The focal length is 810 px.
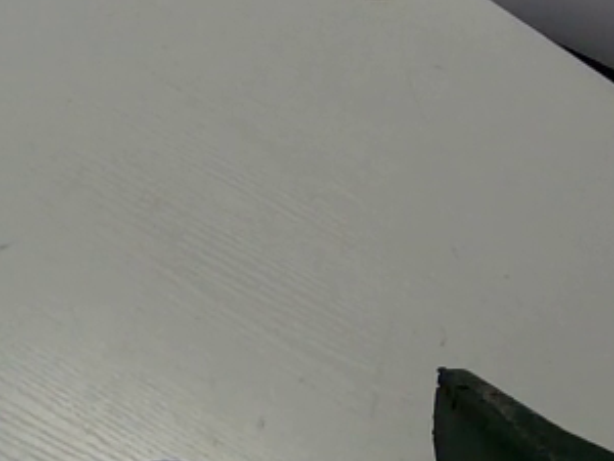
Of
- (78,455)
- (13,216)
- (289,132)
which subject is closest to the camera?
(78,455)

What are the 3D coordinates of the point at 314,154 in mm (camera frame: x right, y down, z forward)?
(3, -43, 475)

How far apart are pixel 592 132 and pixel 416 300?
203mm

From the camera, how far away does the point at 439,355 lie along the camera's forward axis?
1.485 ft

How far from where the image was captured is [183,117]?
0.451 metres

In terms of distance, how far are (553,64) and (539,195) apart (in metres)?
0.110

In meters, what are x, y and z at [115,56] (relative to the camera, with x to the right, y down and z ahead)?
(-0.107, -0.097, 0.450)

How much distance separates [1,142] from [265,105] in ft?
0.500

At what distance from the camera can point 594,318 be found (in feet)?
1.664

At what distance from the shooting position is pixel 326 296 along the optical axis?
1.446 feet

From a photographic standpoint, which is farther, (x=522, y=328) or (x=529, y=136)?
(x=529, y=136)

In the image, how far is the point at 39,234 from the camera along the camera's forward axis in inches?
15.39

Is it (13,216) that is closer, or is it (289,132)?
(13,216)

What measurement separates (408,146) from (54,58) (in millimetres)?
215

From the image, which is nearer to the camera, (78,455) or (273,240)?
(78,455)

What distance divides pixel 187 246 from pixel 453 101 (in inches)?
8.41

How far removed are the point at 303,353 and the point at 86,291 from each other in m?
0.117

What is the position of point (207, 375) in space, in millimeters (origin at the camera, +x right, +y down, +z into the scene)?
(-50, 73, 396)

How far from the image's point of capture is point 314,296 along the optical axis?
438 mm

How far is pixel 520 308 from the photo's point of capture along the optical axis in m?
0.489

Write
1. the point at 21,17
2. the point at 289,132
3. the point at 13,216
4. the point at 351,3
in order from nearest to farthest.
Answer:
the point at 13,216 → the point at 21,17 → the point at 289,132 → the point at 351,3

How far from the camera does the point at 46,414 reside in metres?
0.357

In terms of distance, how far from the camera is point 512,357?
472 mm
